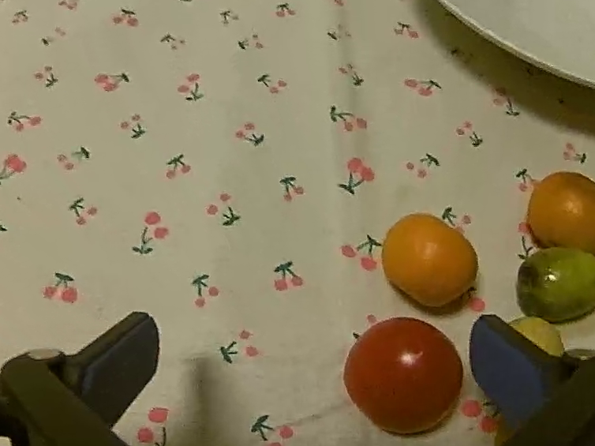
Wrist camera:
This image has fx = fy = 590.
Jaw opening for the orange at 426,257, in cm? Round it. 4 cm
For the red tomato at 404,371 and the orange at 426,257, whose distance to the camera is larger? the orange
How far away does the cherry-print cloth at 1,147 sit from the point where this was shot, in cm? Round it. 24 cm
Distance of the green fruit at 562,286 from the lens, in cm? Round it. 20 cm
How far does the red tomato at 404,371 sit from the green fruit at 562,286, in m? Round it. 0.07 m
